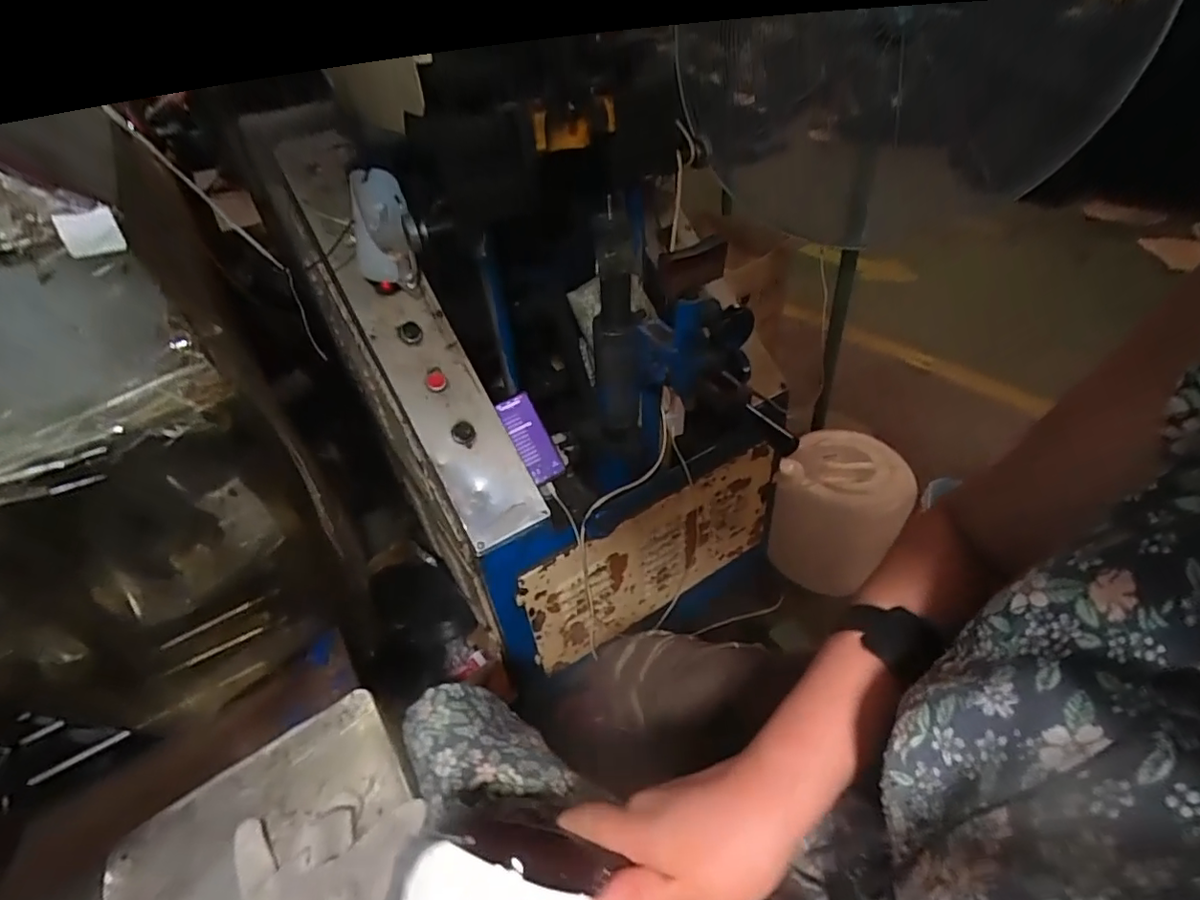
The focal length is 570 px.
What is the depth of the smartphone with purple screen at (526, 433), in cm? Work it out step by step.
Opposite edges: (507, 398), (553, 479)
Actual span ≈ 15.6 cm
Span in pixels = sqrt((553 - 507)^2 + (479 - 398)^2) = 93 px
Depth = focal length * actual span / span in pixels = 570 * 15.6 / 93 = 95.6 cm
